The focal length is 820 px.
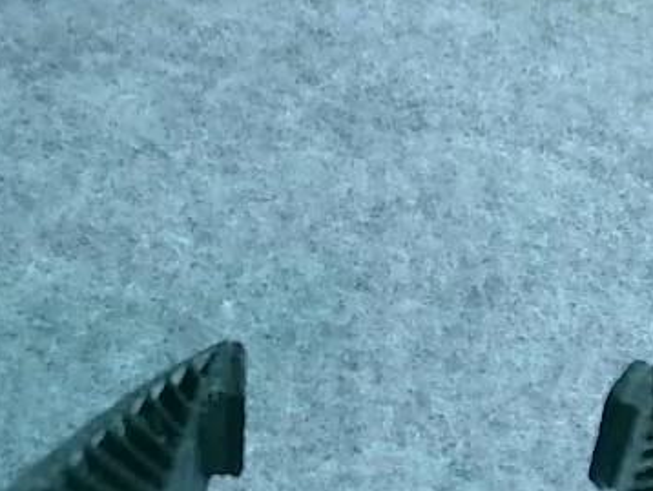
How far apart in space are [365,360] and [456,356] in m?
0.02

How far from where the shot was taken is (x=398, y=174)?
0.19 metres

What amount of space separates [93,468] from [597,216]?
0.14 m

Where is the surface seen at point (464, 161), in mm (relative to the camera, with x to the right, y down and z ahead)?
(32, -20, 193)

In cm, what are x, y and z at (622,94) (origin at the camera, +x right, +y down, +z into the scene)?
(7.6, -3.9, 21.2)

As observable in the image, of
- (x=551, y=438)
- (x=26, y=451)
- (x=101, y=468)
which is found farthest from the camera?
(x=551, y=438)

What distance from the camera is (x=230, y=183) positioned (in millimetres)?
175

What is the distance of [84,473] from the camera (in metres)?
0.10

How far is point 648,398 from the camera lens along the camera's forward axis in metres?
0.11

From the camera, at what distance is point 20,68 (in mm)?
172

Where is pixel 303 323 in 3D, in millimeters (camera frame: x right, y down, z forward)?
(-5, 16, 169)

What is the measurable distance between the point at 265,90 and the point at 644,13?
0.11 meters

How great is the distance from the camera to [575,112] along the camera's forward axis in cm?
20.6

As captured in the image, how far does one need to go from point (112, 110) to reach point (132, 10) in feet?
0.09

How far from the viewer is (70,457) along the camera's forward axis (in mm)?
96

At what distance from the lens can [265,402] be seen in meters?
0.16

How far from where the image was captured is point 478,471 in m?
0.17

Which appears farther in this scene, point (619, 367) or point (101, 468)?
point (619, 367)

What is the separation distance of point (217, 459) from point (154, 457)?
1.3 centimetres

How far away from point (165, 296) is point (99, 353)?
0.02 m

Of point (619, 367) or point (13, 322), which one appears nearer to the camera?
point (13, 322)

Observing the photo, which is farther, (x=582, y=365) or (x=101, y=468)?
(x=582, y=365)

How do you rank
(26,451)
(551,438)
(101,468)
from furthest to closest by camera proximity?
1. (551,438)
2. (26,451)
3. (101,468)
